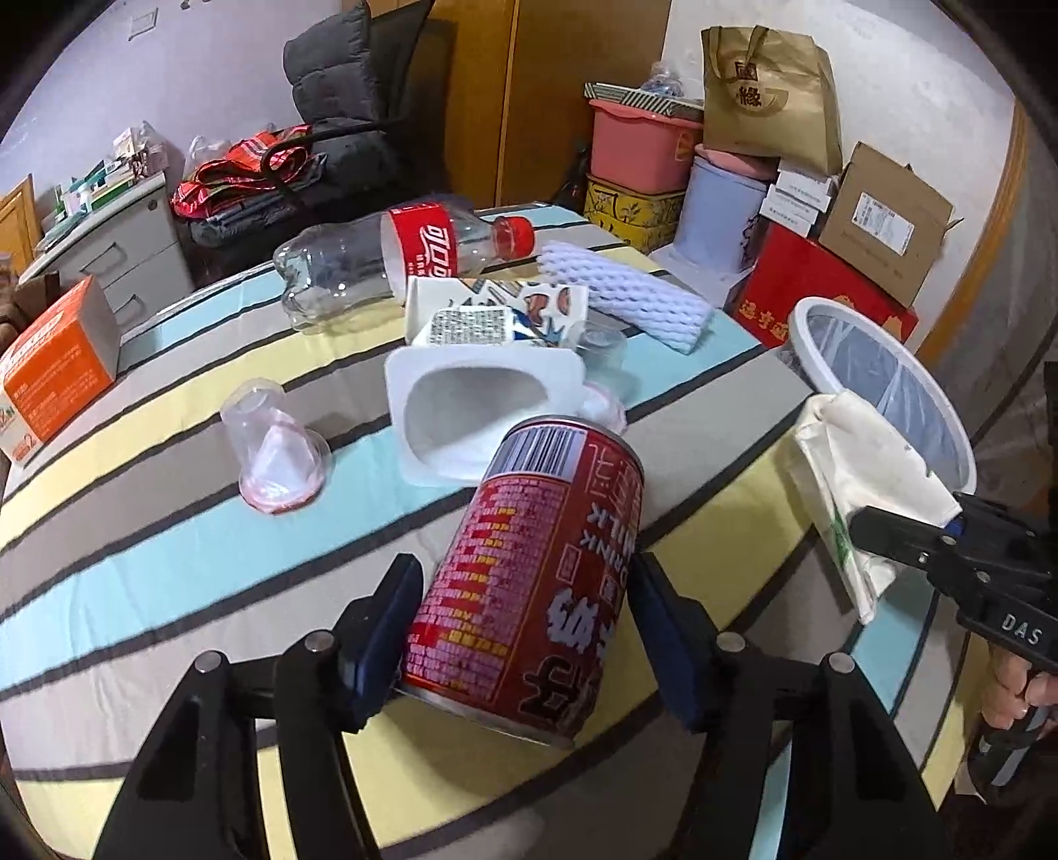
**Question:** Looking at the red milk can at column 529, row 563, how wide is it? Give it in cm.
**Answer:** About 4.6cm across.

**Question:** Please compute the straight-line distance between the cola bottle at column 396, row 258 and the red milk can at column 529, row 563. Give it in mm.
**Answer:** I'd say 176mm.

